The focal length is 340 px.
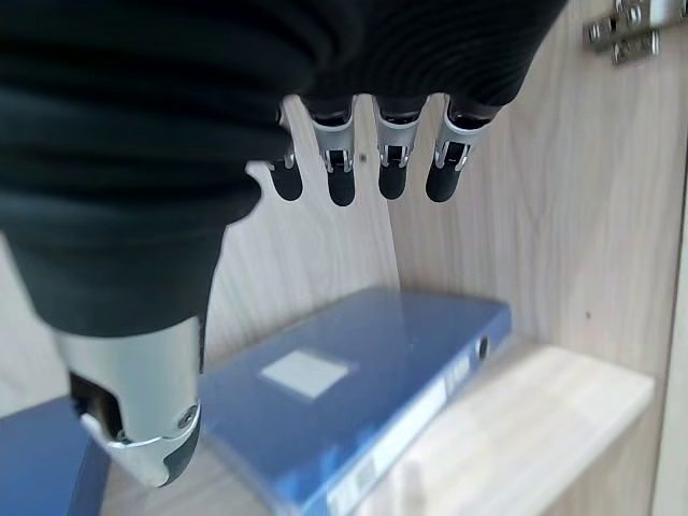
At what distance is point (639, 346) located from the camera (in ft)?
0.97

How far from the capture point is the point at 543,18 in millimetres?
68

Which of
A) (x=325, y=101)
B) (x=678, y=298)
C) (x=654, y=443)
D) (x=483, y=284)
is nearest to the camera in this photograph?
(x=325, y=101)

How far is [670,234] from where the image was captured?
25.7 centimetres

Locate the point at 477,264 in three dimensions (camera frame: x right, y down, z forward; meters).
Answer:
(0.186, -0.010, 0.416)

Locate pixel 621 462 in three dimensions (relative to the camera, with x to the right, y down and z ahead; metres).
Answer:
(0.296, 0.191, 0.331)

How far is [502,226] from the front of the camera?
0.37 metres

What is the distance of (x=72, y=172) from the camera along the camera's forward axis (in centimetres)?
4.7

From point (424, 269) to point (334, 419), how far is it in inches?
11.14

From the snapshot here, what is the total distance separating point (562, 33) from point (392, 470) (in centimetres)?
38.1

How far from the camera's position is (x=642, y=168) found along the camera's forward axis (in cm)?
25.9

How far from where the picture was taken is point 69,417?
0.33 meters

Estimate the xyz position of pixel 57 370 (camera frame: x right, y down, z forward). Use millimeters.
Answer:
(-298, 107, 369)

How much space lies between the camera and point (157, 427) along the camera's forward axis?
0.232 ft

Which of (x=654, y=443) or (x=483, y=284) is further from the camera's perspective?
(x=483, y=284)

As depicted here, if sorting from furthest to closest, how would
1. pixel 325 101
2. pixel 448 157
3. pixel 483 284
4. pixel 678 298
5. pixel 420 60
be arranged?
1. pixel 483 284
2. pixel 678 298
3. pixel 448 157
4. pixel 325 101
5. pixel 420 60

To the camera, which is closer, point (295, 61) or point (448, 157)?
point (295, 61)

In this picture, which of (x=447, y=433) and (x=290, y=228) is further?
(x=290, y=228)

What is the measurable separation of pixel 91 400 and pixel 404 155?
14.7cm

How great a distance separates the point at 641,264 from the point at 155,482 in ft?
1.21

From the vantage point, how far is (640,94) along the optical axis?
246mm

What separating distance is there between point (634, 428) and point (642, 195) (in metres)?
0.22

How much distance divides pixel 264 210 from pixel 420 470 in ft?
1.11
